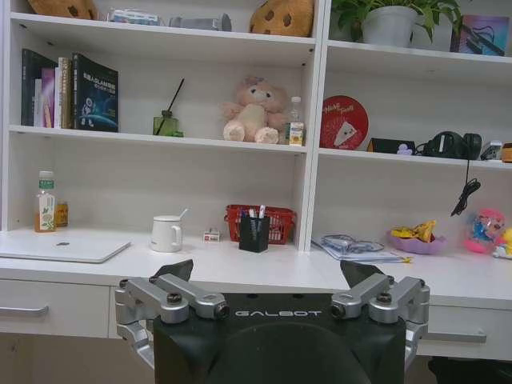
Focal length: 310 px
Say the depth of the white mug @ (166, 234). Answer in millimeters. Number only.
904

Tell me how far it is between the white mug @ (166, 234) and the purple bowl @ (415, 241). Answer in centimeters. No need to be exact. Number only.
84

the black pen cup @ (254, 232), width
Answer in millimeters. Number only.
94

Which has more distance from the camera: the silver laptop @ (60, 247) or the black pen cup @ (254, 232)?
black pen cup

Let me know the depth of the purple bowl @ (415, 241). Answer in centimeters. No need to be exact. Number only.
109

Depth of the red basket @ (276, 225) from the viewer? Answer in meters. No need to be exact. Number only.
1.10

